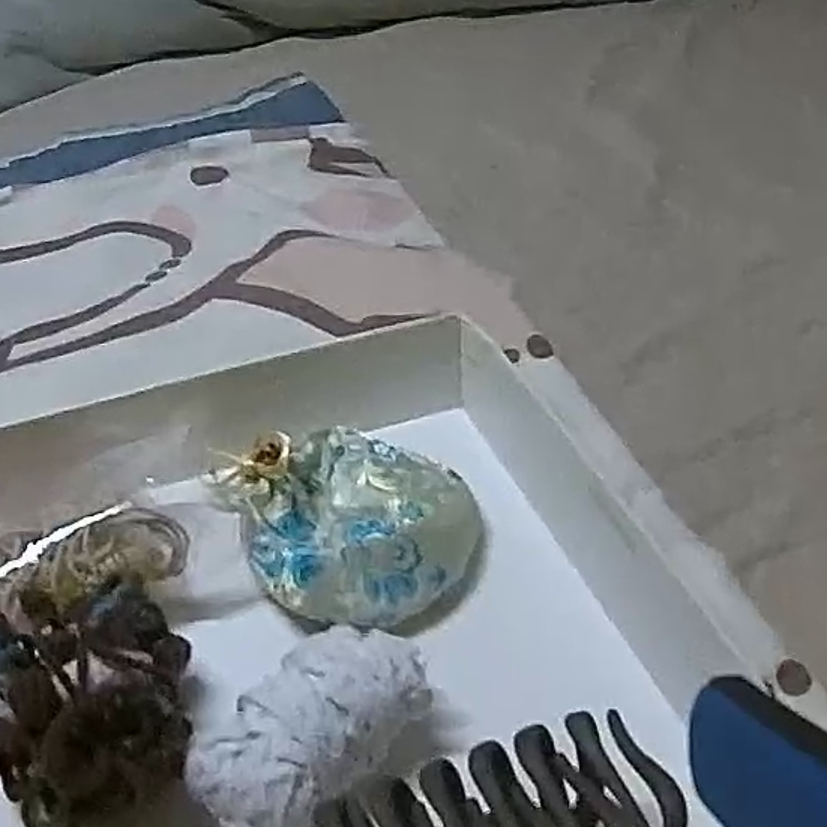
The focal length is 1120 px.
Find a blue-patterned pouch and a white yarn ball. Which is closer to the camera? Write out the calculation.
Blue-patterned pouch: pixel (362, 548), depth ≈ 39.8 cm
White yarn ball: pixel (317, 721), depth ≈ 32.7 cm
Compare the depths: 32.7 < 39.8
Closer: white yarn ball
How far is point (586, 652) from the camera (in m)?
0.396
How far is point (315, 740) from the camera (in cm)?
32.4
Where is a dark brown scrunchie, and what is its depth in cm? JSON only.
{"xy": [92, 706], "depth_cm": 32.4}
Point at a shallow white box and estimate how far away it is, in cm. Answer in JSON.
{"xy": [595, 488], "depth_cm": 40.3}
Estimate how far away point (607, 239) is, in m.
0.653
